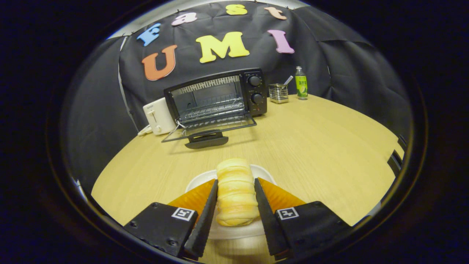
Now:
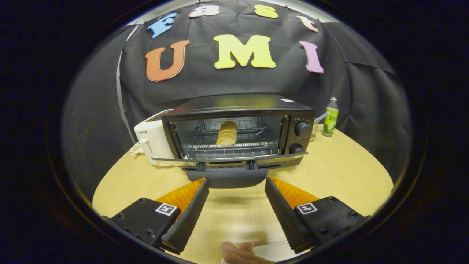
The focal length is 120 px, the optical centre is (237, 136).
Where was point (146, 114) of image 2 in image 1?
hidden
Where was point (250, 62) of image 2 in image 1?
[228, 54]
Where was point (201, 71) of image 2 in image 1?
[190, 67]
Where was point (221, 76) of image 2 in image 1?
[207, 68]
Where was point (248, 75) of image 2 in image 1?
[228, 64]
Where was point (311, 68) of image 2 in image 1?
[281, 50]
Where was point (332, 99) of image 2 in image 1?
[298, 68]
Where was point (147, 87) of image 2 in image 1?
[147, 85]
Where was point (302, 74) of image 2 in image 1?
[274, 56]
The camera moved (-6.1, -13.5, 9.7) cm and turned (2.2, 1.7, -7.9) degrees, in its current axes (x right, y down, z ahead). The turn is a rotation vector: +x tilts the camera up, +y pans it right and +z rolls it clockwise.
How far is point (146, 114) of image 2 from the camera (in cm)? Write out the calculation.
Match in image 1: hidden, so can't triangulate
Depth ≈ 55.4 cm
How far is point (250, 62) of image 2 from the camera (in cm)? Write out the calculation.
Match in image 1: (228, 54)
Lens distortion: too large to triangulate
Depth ≈ 50.5 cm
